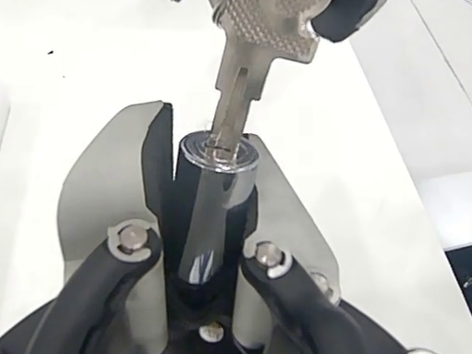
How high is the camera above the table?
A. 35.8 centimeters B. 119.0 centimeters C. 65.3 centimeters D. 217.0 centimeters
A
